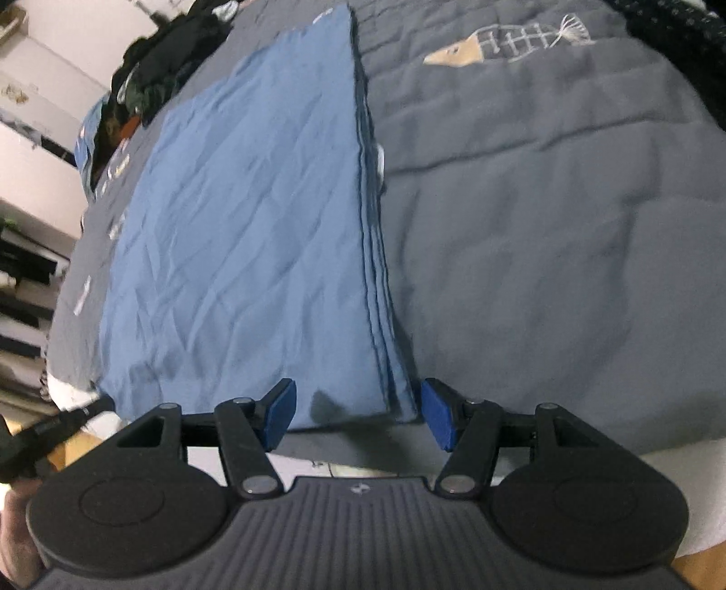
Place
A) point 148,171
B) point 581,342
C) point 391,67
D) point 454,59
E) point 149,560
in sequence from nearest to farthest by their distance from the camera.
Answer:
point 149,560 < point 581,342 < point 454,59 < point 391,67 < point 148,171

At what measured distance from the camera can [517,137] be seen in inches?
6.19

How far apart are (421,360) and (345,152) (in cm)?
13.8

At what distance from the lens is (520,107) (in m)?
0.162

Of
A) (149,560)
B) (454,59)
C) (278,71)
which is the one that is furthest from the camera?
(278,71)

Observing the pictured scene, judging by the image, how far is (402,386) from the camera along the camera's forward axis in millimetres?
147

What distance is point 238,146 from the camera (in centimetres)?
28.2

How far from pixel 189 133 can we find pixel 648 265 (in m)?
0.495

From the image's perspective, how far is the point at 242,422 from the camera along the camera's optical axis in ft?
0.266

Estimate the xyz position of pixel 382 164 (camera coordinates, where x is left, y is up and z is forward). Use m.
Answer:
(-0.014, 0.090, 0.201)

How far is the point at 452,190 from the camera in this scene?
169mm

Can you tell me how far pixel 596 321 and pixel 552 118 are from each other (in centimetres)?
12.0

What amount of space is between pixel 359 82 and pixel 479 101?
0.108m

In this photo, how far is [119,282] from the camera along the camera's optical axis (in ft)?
1.079

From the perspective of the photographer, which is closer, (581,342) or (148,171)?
(581,342)

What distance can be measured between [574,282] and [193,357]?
0.241m

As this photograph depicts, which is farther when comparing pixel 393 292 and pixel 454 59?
pixel 454 59

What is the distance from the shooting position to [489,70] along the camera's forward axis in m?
0.181

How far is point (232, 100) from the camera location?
34.7cm

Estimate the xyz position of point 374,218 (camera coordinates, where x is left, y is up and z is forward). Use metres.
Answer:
(-0.008, 0.048, 0.180)

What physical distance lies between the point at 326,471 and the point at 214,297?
0.472 feet

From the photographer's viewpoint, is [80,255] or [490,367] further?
[80,255]

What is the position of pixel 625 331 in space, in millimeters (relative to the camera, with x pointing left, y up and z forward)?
(-108, -10, 106)
